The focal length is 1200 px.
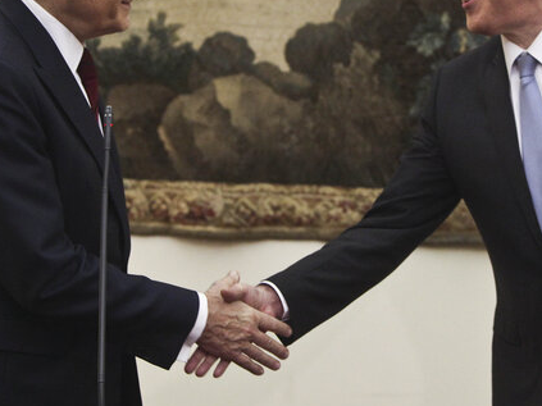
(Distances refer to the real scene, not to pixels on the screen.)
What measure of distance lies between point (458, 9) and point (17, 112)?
249cm

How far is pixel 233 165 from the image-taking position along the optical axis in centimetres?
469

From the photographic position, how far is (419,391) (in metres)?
4.78

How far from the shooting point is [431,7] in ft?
15.1

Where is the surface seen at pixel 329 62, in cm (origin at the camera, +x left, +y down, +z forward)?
(-23, -55, 466)

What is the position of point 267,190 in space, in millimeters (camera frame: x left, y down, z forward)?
(15, -50, 4680)

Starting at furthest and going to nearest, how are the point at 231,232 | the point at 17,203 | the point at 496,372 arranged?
the point at 231,232, the point at 496,372, the point at 17,203

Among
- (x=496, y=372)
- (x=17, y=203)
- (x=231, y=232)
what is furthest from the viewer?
(x=231, y=232)

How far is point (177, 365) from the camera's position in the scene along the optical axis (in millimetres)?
4804

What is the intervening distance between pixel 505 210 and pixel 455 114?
1.08 feet

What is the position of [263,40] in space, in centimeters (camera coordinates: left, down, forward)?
(3, -63, 468)

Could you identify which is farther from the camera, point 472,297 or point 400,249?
point 472,297

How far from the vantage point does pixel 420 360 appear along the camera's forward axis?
478 cm

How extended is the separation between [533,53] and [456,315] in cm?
196

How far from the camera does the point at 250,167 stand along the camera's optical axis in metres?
4.69

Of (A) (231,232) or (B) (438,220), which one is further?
(A) (231,232)

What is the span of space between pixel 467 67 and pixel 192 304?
3.28 ft

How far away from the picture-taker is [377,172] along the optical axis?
467cm

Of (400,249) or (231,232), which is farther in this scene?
(231,232)

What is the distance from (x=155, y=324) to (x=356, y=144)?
2.09 m

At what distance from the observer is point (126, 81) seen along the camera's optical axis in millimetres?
4739

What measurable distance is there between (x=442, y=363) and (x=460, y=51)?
4.04 ft

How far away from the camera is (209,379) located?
4.85 meters
